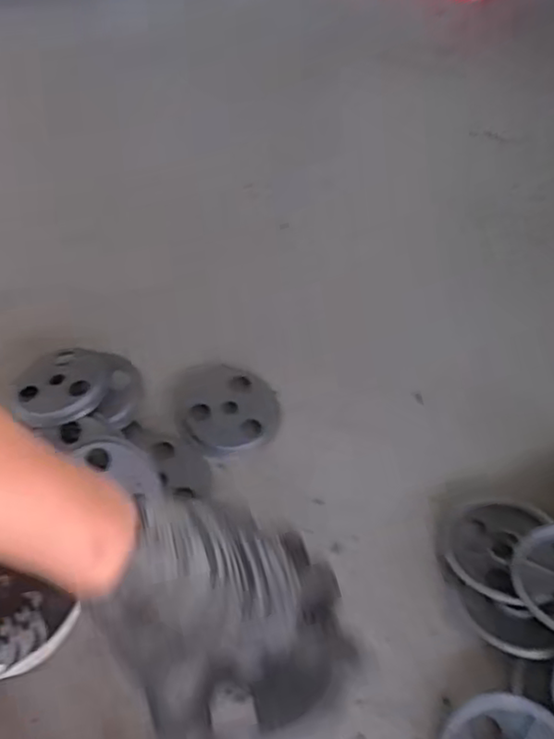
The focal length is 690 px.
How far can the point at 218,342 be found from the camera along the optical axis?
46.85 inches

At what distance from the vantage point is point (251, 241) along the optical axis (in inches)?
44.77

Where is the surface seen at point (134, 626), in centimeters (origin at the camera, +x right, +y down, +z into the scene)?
(-7.4, 13.2, 33.8)

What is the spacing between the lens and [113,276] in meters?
1.094

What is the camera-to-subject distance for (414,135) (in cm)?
117.2

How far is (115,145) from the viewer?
1076mm

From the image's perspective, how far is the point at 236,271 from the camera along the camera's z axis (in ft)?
3.766

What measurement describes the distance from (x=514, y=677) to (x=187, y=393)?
44.8 centimetres

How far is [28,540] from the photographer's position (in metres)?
0.295

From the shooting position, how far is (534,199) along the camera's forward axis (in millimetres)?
1179

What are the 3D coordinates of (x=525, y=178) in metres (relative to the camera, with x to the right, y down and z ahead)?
(0.377, -0.293, 1.191)

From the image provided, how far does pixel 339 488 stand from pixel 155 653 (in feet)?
1.556

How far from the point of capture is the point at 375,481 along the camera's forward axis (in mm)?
810

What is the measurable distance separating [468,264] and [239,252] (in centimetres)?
35.7

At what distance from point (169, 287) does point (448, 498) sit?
0.566 meters

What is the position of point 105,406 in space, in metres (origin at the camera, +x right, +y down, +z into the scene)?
(-0.196, 0.043, 0.760)
